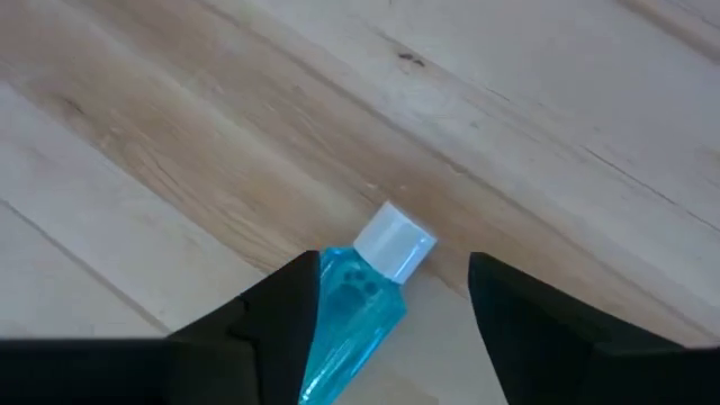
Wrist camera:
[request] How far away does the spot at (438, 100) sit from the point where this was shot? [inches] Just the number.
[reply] 5.3
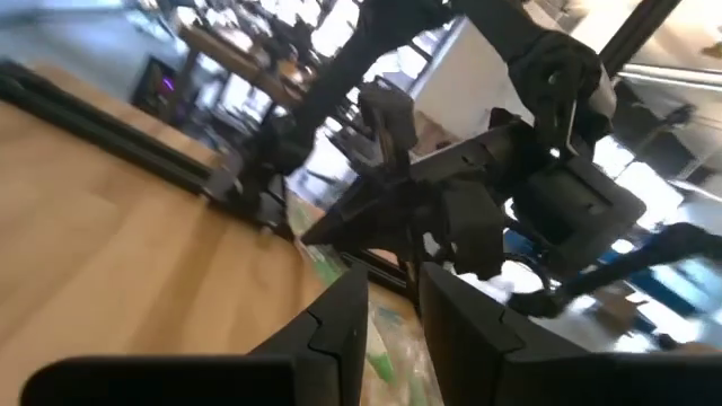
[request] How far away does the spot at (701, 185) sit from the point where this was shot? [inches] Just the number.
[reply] 171.1
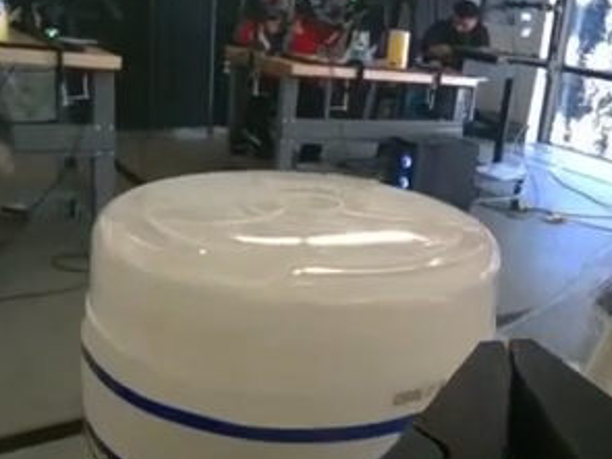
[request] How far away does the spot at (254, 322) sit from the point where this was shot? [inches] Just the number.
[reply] 5.5
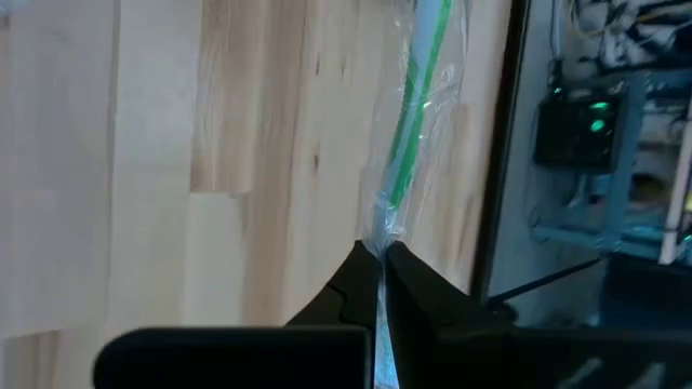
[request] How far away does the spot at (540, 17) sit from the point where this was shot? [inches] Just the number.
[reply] 98.4
